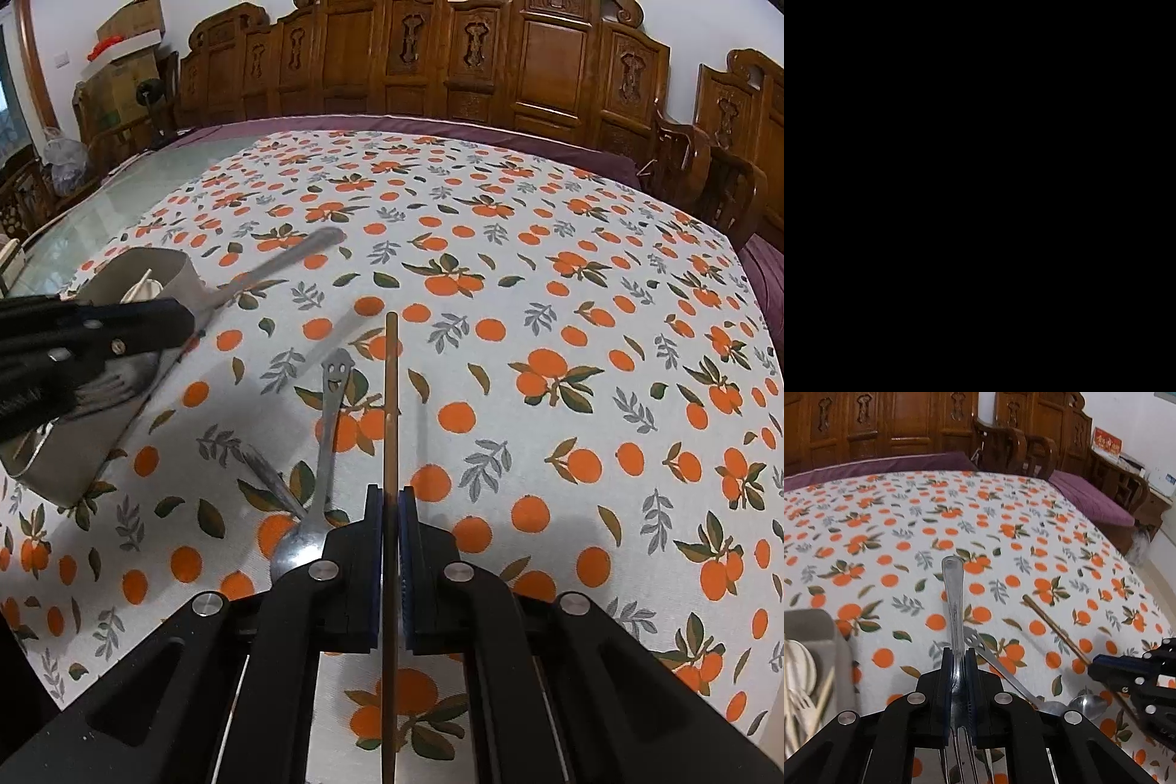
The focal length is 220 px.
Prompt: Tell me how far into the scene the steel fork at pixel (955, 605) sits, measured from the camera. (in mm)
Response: 152 mm

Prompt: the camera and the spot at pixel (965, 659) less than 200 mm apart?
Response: yes

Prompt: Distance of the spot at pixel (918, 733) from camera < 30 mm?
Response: no

